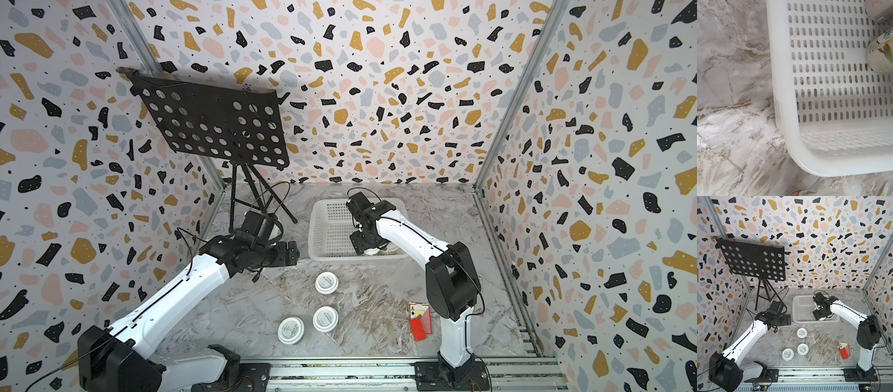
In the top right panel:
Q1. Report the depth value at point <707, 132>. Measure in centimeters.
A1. I'd say 22.5 cm.

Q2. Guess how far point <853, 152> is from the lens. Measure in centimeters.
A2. Somewhere near 20.2 cm.

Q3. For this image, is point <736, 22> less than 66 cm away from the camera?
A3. Yes

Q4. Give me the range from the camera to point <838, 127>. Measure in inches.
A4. Depth: 12.1 in.

